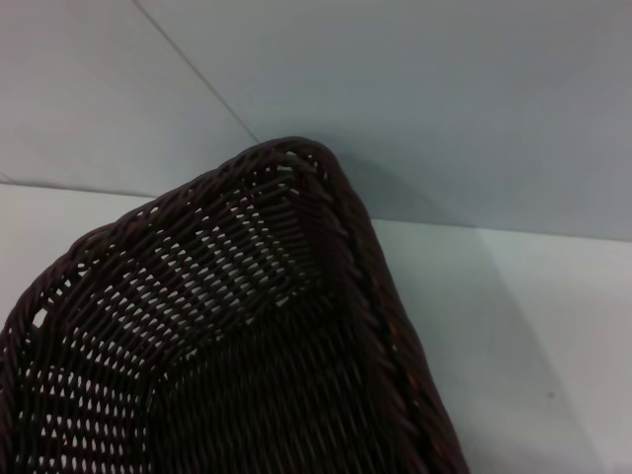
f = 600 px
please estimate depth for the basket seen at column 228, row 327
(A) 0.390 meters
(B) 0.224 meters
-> A
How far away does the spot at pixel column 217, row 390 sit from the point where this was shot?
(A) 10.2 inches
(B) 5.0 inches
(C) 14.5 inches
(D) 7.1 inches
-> C
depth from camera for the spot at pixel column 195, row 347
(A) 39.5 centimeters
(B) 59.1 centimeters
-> A
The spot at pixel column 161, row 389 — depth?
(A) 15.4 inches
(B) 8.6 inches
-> A
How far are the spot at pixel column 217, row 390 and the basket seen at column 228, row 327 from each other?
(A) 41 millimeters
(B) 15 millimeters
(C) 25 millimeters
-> A
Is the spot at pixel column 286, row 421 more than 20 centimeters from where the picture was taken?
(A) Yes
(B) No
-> A
